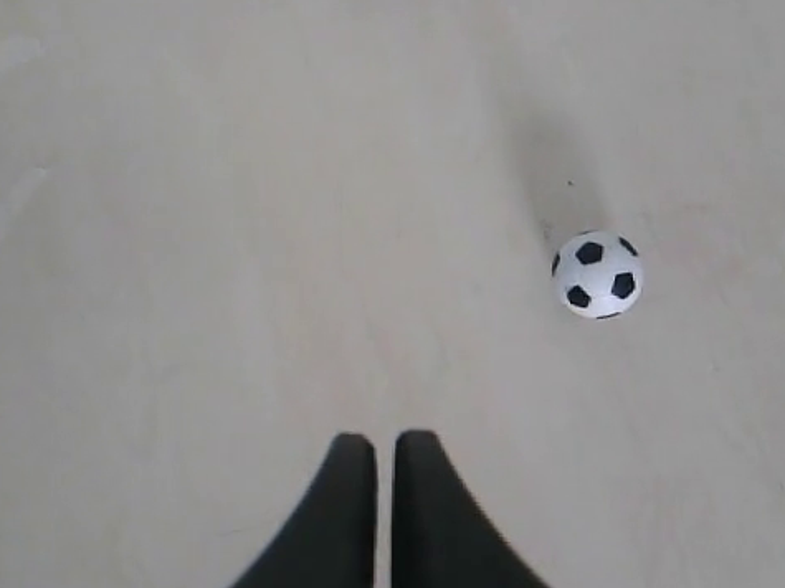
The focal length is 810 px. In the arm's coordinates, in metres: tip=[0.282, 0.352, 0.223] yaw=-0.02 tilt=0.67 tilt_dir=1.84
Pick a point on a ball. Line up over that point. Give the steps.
Ball: pixel (599, 276)
Going straight down, the gripper lands at: (495, 501)
Gap right in the picture ≈ 0.043 m
Gap up in the picture ≈ 0.083 m
Picture right, in the arm's axes = (cos(yaw), sin(yaw)) = (cos(-0.02), sin(-0.02)) = (1.000, -0.020)
Picture up, in the arm's axes = (-sin(yaw), cos(yaw)) = (0.020, 1.000)
Move = gap right * picture right + gap up * picture up = 0.043 * (1.000, -0.020) + 0.083 * (0.020, 1.000) = (0.045, 0.082) m
New position = tip + move = (0.282, 0.352) + (0.045, 0.082) = (0.327, 0.434) m
Distance to move = sqrt(0.045^2 + 0.082^2) = 0.094 m
Lined up before the move (within 0.02 m)? 0.094 >= 0.02, so no
